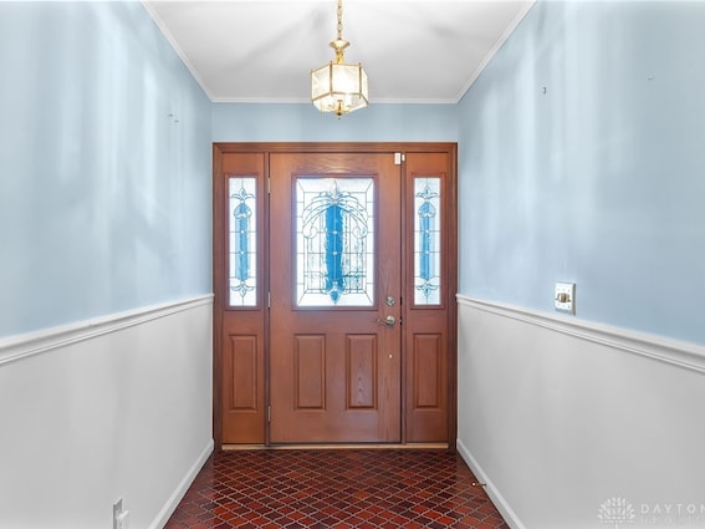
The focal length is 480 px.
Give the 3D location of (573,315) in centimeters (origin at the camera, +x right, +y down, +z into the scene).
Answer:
(82, 19, 182)

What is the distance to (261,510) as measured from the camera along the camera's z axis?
254 centimetres

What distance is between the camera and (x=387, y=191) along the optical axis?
354cm

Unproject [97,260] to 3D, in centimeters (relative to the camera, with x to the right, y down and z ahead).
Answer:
(-92, -1, 170)

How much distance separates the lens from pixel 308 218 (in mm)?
3524

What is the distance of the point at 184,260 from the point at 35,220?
4.77ft

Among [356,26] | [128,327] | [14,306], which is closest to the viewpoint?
[14,306]

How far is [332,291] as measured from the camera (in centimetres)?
353

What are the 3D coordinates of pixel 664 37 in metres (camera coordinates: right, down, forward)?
(0.84, -0.61, 1.32)

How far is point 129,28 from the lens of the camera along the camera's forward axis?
6.56ft

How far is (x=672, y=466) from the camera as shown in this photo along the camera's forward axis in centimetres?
129

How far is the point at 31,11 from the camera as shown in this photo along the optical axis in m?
1.33

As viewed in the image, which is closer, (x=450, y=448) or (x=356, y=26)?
(x=356, y=26)

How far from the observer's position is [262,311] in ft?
11.4

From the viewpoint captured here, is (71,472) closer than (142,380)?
Yes

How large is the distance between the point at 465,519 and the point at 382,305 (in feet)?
4.90

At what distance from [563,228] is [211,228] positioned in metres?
2.38

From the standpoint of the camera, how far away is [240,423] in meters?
3.47

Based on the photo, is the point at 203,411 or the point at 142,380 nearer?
the point at 142,380

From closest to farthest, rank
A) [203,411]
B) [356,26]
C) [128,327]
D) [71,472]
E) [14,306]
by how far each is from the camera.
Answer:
1. [14,306]
2. [71,472]
3. [128,327]
4. [356,26]
5. [203,411]

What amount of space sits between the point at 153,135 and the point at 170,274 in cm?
73

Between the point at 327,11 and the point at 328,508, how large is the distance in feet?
8.30

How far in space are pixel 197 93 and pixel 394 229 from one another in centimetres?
162
